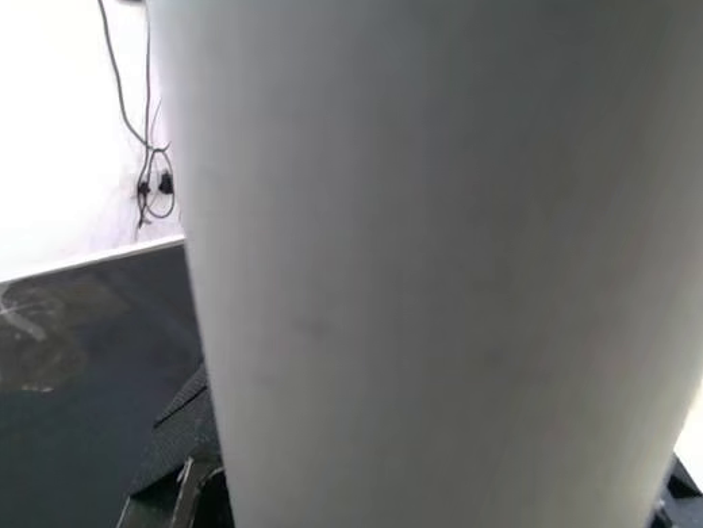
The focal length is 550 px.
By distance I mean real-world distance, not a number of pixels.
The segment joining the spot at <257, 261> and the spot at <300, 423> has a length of 0.7 in.
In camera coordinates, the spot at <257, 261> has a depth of 2.0 in.
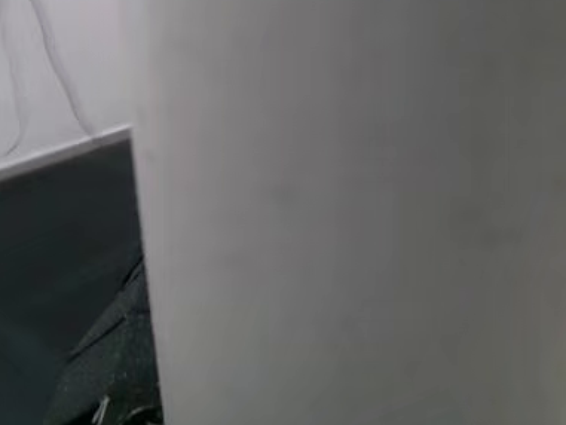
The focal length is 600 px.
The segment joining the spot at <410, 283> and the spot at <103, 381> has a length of 1.4 in.
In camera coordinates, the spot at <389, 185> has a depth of 2.0 in.
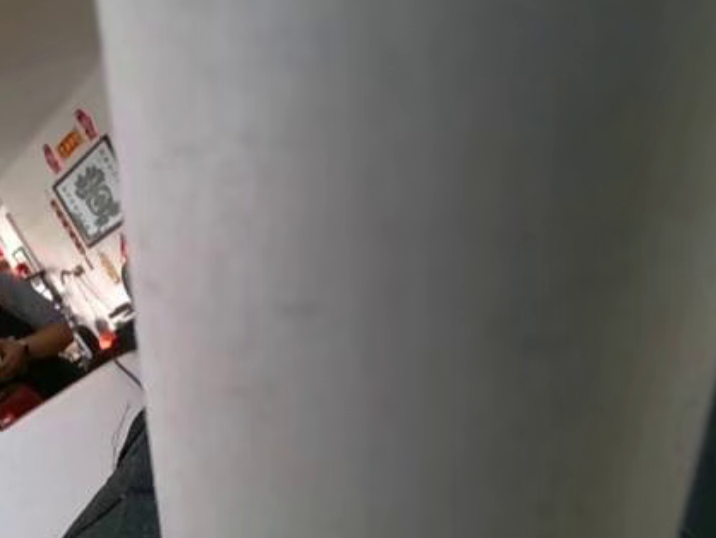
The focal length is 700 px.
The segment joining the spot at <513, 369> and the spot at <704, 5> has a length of 1.1 in.
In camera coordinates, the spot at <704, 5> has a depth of 1.9 in.
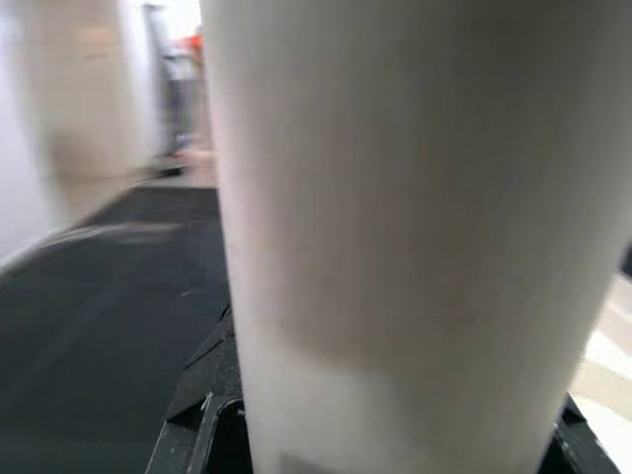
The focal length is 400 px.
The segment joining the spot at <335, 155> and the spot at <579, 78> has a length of 1.0 in.
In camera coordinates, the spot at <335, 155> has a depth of 1.7 in.
